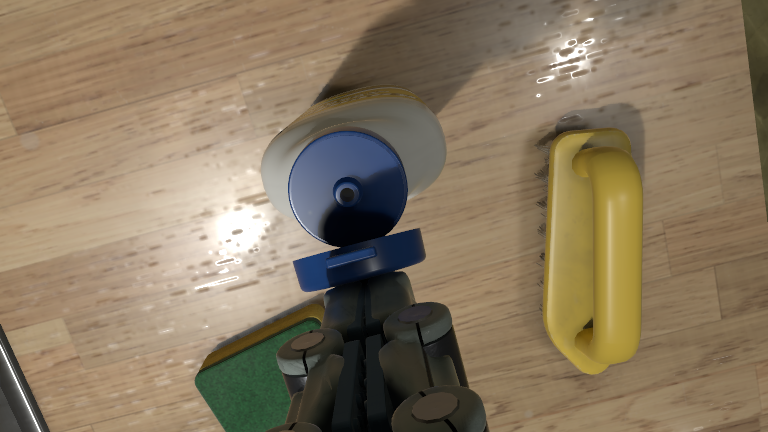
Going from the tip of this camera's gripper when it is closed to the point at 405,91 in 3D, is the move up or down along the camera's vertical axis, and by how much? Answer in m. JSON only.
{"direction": "up", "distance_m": 0.099}

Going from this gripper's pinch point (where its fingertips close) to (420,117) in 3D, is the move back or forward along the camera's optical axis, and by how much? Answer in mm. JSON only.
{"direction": "forward", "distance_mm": 82}

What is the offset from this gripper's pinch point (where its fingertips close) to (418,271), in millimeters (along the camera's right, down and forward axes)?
(26, 5, 265)

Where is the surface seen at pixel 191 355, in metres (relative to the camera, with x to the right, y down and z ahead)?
(-0.137, 0.099, 0.445)

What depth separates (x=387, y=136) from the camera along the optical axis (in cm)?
22.8

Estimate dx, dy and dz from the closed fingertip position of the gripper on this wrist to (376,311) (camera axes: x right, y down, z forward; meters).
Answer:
(0.000, -0.010, -0.014)

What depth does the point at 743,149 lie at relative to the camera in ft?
1.36

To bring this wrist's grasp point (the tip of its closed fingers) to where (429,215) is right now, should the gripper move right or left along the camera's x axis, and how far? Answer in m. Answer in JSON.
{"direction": "right", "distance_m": 0.033}

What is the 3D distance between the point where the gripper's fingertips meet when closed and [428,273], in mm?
267

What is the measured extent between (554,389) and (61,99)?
15.39 inches

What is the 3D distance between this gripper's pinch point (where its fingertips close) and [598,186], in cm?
21.4

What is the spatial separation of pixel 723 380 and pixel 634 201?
0.21 metres

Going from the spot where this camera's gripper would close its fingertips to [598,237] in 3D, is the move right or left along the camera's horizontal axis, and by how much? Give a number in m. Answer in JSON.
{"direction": "right", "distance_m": 0.120}

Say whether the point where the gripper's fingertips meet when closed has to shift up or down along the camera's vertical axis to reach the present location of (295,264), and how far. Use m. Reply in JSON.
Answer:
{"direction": "up", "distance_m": 0.019}

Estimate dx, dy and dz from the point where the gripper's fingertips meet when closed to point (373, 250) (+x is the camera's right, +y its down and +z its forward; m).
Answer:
(-0.001, -0.024, 0.000)

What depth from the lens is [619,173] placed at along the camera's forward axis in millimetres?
336

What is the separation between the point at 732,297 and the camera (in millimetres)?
440

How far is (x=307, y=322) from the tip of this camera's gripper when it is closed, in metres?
0.25

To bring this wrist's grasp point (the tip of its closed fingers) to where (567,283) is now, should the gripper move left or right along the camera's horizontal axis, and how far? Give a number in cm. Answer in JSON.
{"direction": "right", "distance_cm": 11.9}
